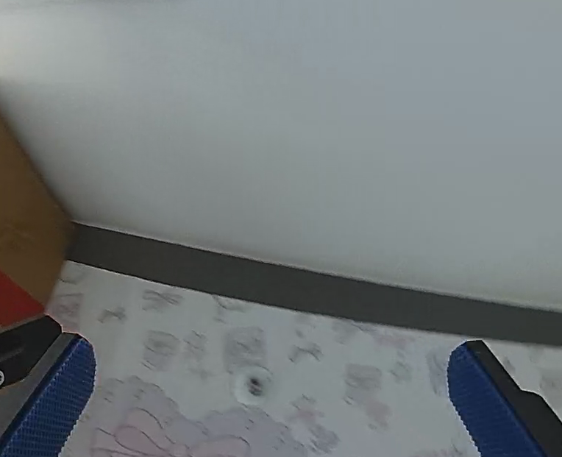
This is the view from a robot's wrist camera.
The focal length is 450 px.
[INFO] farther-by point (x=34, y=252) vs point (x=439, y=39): 0.198 m.
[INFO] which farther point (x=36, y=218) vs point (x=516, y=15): Point (x=36, y=218).
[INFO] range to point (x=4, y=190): 0.355 m.
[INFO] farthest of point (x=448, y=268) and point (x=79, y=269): Point (x=79, y=269).
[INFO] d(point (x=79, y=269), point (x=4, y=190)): 0.137 m.
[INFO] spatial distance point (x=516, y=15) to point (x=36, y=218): 0.437 m.
